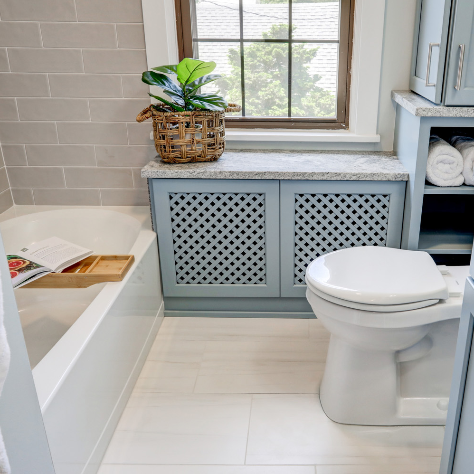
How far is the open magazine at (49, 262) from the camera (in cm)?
190.6
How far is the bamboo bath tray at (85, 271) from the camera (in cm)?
173.9
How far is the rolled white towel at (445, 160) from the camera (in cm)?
195.6
